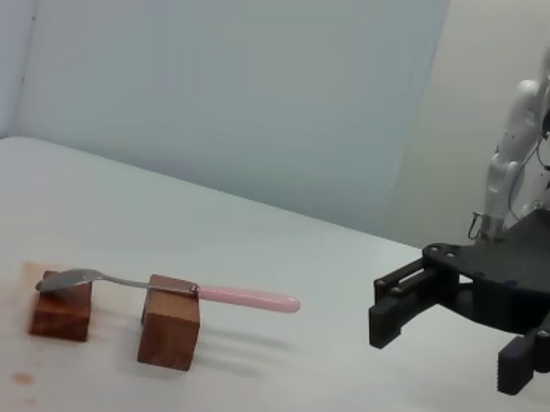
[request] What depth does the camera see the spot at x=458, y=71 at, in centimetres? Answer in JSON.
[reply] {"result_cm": 249.9}
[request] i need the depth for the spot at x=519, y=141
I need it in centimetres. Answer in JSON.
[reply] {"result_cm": 226.1}
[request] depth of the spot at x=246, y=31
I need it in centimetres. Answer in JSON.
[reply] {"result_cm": 88.6}
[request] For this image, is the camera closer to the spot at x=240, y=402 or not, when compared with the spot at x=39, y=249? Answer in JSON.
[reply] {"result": true}
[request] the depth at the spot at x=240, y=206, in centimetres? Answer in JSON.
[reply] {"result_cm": 86.4}
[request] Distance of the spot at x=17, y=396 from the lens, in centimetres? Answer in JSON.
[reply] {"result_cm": 42.7}
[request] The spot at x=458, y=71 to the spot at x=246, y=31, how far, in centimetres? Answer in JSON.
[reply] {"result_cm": 171.0}
